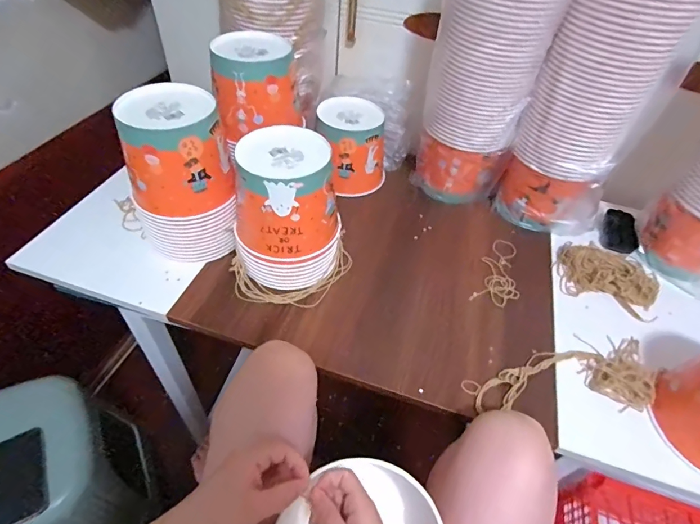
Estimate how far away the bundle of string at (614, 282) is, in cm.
67.1
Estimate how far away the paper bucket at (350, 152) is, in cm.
78.8
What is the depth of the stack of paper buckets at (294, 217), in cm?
60.5
